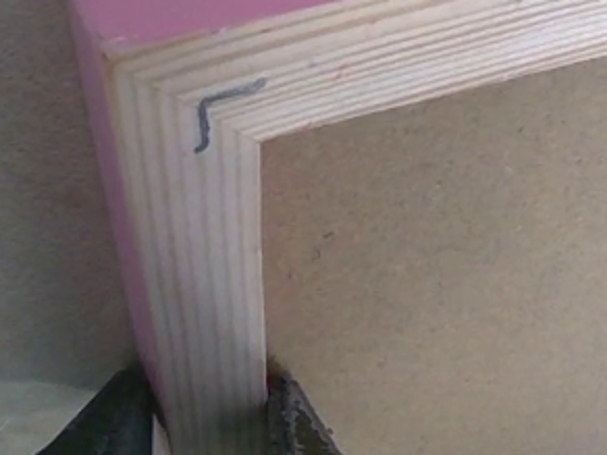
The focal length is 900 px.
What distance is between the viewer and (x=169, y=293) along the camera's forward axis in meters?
0.110

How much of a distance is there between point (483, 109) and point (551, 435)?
0.109 meters

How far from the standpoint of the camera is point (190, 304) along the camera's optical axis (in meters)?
0.113

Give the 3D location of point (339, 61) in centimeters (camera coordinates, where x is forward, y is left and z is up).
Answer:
(9.1, -0.4, 1.7)

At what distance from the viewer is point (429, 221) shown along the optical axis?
12.9 cm

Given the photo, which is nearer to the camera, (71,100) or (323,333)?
(71,100)

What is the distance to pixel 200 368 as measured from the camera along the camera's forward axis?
0.123 metres

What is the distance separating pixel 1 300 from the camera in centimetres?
12.2

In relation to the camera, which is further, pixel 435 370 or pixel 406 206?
pixel 435 370

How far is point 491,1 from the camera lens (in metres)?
0.093

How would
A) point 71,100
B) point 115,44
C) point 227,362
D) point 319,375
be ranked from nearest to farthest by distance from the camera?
point 115,44 < point 71,100 < point 227,362 < point 319,375

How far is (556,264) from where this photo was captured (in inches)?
5.91

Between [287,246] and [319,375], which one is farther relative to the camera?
[319,375]

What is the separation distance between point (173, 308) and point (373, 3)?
0.047 meters

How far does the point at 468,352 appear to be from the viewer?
16.0 cm

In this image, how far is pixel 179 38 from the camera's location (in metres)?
0.084

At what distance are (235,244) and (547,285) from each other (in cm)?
6.8

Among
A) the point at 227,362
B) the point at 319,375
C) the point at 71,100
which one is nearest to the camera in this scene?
the point at 71,100

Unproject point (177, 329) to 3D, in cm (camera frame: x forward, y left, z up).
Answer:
(11.6, 1.7, -1.3)

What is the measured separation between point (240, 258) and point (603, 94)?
55 millimetres

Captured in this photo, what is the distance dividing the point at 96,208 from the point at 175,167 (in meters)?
0.025

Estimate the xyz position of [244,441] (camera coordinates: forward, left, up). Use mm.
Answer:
(108, 7, -26)

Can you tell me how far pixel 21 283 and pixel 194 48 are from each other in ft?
0.172
